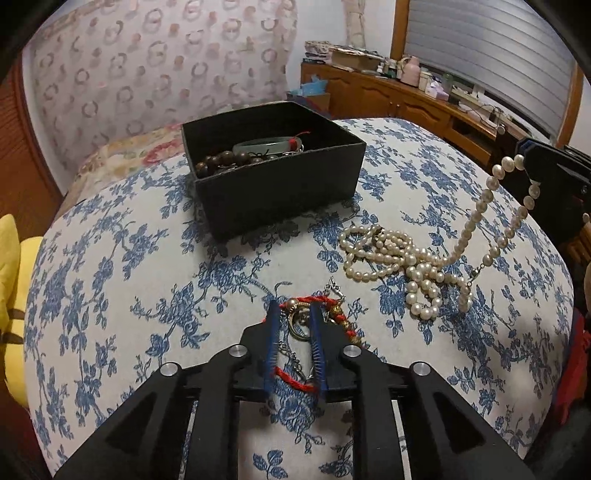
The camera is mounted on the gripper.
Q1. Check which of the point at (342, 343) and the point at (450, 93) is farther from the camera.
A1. The point at (450, 93)

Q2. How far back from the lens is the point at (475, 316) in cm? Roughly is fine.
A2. Approx. 13 cm

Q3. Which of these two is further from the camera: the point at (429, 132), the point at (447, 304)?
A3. The point at (429, 132)

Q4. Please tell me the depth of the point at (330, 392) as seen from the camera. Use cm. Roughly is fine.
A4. Approx. 6 cm

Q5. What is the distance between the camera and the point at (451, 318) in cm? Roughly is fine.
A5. Approx. 13 cm

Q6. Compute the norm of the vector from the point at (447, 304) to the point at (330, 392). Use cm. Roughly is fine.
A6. Approx. 12 cm

